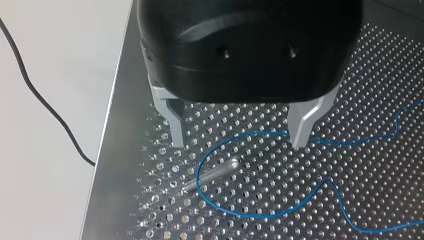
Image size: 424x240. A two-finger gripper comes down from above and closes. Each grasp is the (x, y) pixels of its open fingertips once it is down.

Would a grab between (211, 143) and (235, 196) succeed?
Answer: Yes

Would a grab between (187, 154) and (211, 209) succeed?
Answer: No

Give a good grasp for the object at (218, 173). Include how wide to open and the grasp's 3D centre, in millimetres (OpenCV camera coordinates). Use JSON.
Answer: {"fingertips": [[216, 152], [224, 188]], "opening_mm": 33, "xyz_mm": [5, 36, 268]}

